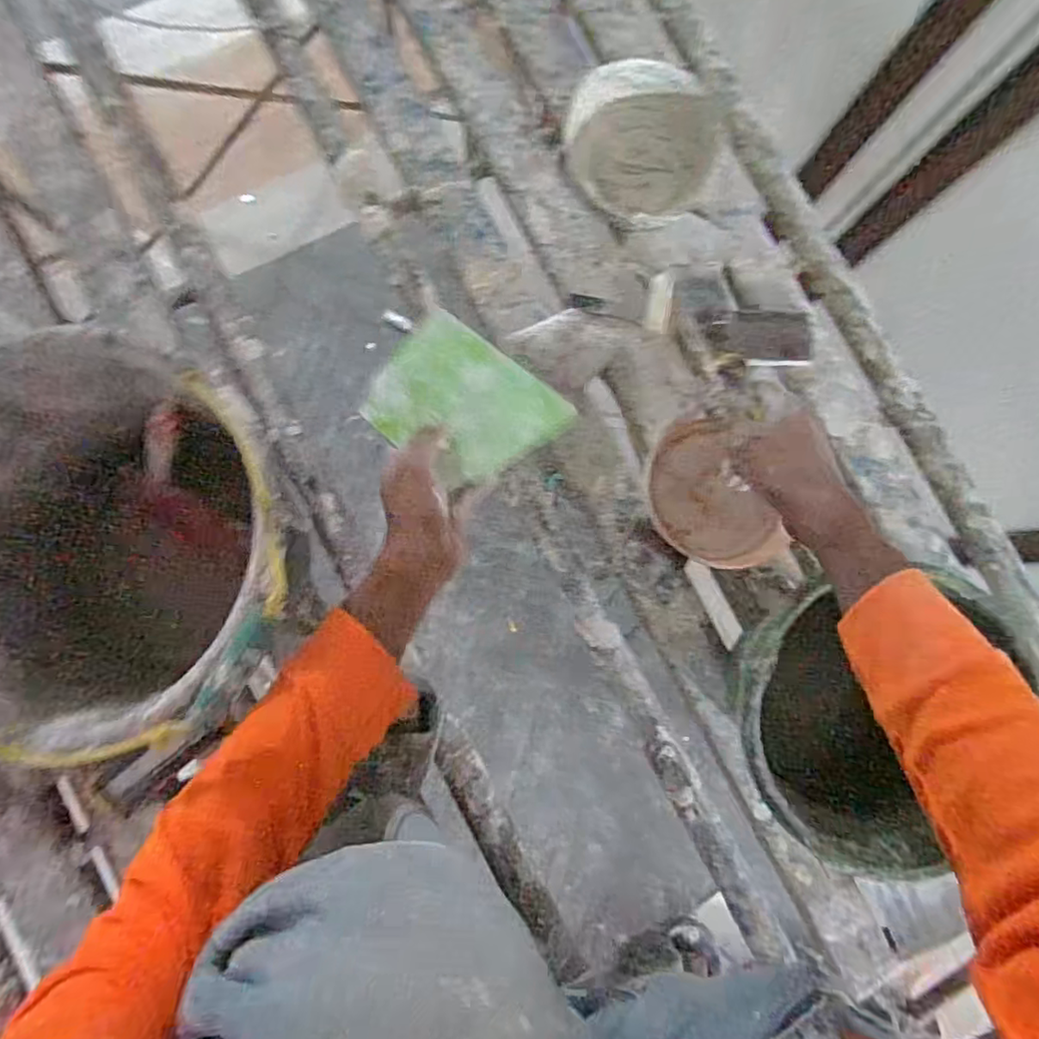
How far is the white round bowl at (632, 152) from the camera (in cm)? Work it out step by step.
Opposite edges: (639, 57), (639, 226)
Physical size ≈ 19.3 cm
Apparent size = 226 - 57 = 169 px
Focal length ≈ 600 px
Depth = focal length · physical size / apparent size = 600 · 19.3 / 169 = 68.5 cm
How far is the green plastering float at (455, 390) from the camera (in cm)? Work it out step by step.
Opposite edges: (413, 327), (552, 440)
Physical size ≈ 15.9 cm
Apparent size = √((552 - 413)² + (440 - 327)²) = 179 px
Depth = focal length · physical size / apparent size = 600 · 15.9 / 179 = 53.3 cm
